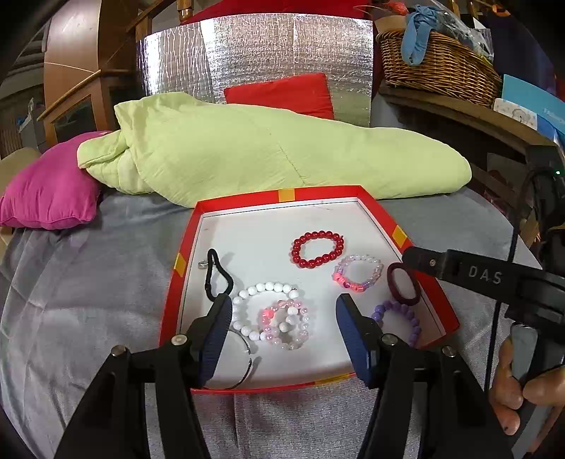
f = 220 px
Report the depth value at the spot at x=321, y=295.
21.1 cm

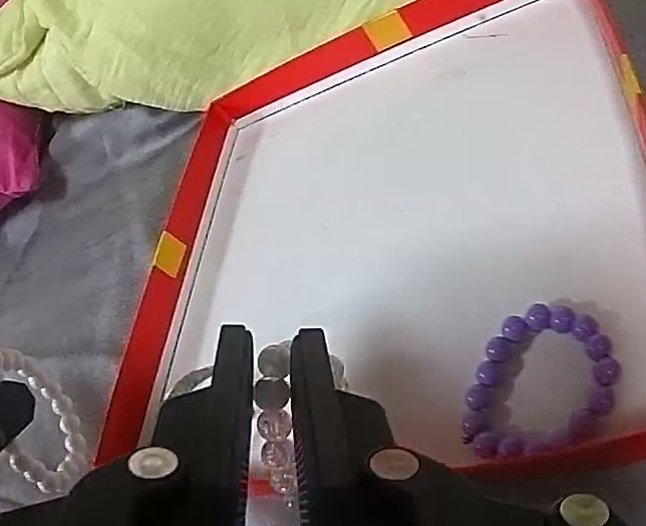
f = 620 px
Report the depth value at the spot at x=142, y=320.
33.4 cm

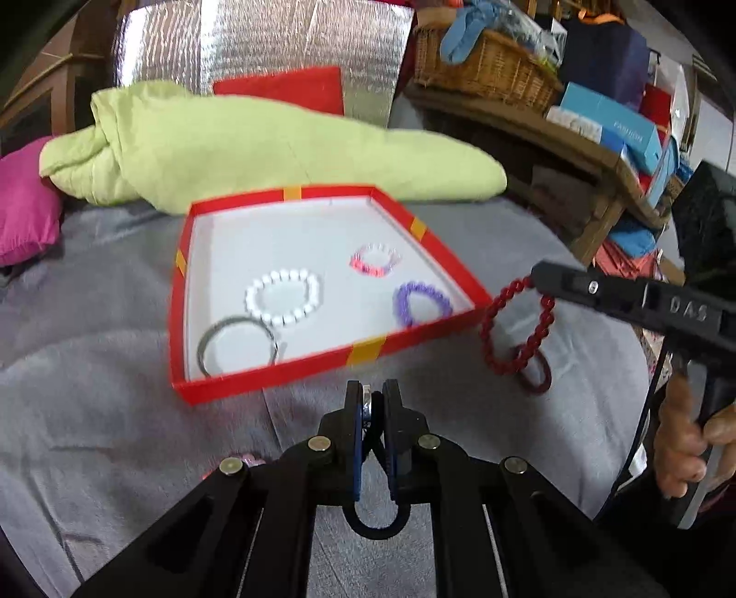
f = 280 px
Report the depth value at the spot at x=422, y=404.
19.3 cm

